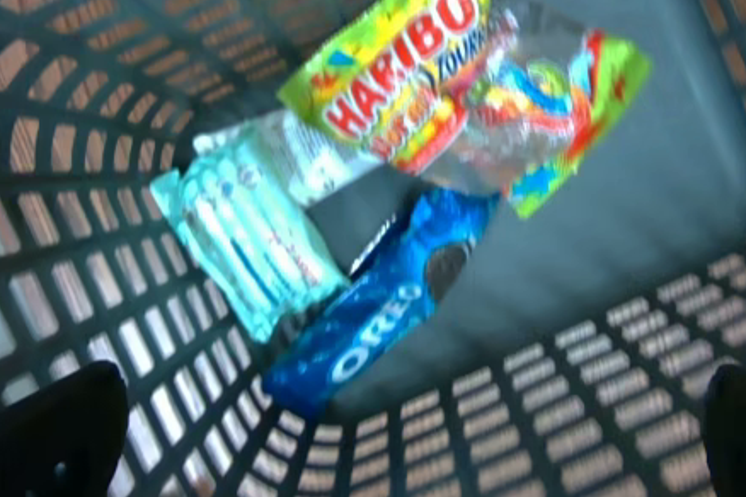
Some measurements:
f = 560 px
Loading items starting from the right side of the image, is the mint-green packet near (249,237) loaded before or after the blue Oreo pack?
after
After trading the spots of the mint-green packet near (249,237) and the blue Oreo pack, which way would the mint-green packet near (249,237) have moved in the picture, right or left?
right
